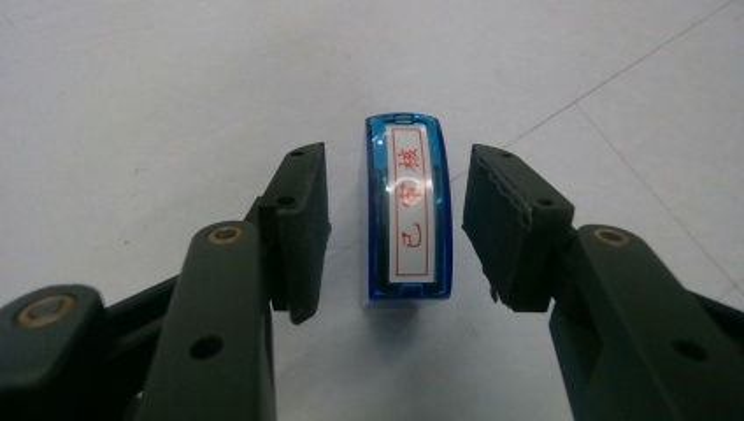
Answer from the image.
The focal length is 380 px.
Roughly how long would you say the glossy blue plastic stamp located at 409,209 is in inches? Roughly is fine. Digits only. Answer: 2
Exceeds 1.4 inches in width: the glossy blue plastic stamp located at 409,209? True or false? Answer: False
